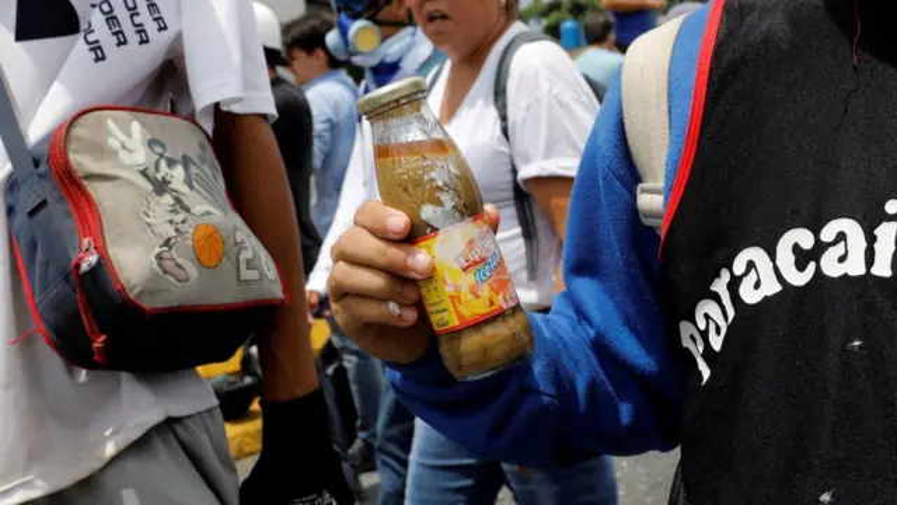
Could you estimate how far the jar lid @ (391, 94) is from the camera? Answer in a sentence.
The jar lid @ (391, 94) sits 38 inches from the camera.

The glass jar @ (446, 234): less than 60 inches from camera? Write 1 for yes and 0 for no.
1

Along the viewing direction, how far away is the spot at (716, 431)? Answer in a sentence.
The spot at (716, 431) is at a depth of 34 inches.

